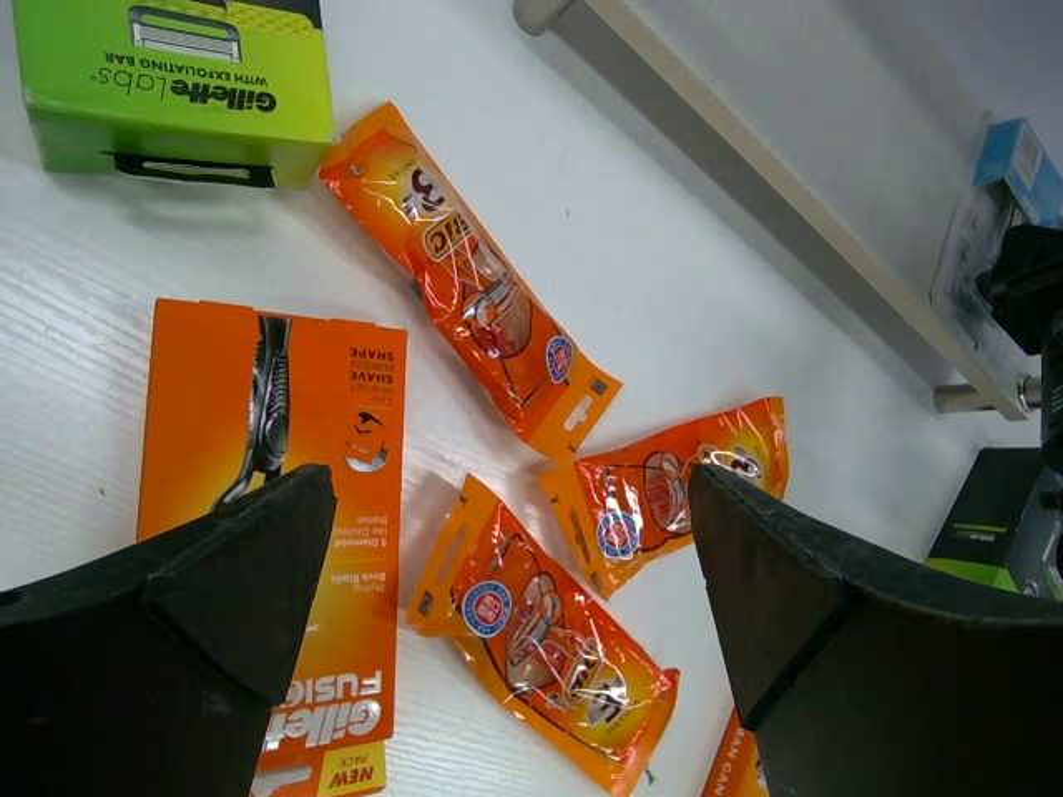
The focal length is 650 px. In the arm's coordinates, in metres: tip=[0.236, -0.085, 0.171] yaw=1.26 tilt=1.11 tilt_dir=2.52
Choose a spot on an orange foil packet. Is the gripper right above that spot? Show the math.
Orange foil packet: at (622, 505)
Spot straight below the gripper: (344, 487)
Error right in the image ≈ 0.150 m
Error up in the image ≈ -0.010 m
Image right, in the arm's axes = (cos(yaw), sin(yaw)) = (cos(1.26), sin(1.26)) = (0.306, 0.952)
Image up, in the arm's axes = (-sin(yaw), cos(yaw)) = (-0.952, 0.306)
Move = error right × image right + error up × image up = 0.150 × (0.306, 0.952) + (-0.010) × (-0.952, 0.306) = (0.055, 0.140) m
New position = tip + move = (0.236, -0.085) + (0.055, 0.140) = (0.291, 0.055) m
Distance to move = √(0.055² + 0.140²) = 0.150 m
Lined up (within 0.02 m)? 0.150 ≥ 0.02, so no
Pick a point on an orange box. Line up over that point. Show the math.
Orange box: at (323, 382)
Spot straight below the gripper: (344, 487)
Error right in the image ≈ -0.011 m
Error up in the image ≈ 0.043 m
Image right, in the arm's axes = (cos(yaw), sin(yaw)) = (cos(1.26), sin(1.26)) = (0.306, 0.952)
Image up, in the arm's axes = (-sin(yaw), cos(yaw)) = (-0.952, 0.306)
Move = error right × image right + error up × image up = -0.011 × (0.306, 0.952) + 0.043 × (-0.952, 0.306) = (-0.044, 0.003) m
New position = tip + move = (0.236, -0.085) + (-0.044, 0.003) = (0.192, -0.082) m
Distance to move = √((-0.044)² + 0.003²) = 0.044 m
Already lined up (within 0.02 m)? 0.044 ≥ 0.02, so no
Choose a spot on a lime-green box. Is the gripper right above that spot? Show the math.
Lime-green box: at (178, 90)
Spot straight below the gripper: (344, 487)
Error right in the image ≈ -0.071 m
Error up in the image ≈ 0.136 m
Image right, in the arm's axes = (cos(yaw), sin(yaw)) = (cos(1.26), sin(1.26)) = (0.306, 0.952)
Image up, in the arm's axes = (-sin(yaw), cos(yaw)) = (-0.952, 0.306)
Move = error right × image right + error up × image up = -0.071 × (0.306, 0.952) + 0.136 × (-0.952, 0.306) = (-0.151, -0.026) m
New position = tip + move = (0.236, -0.085) + (-0.151, -0.026) = (0.085, -0.111) m
Distance to move = √((-0.151)² + (-0.026)²) = 0.153 m
Lined up (within 0.02 m)? 0.153 ≥ 0.02, so no
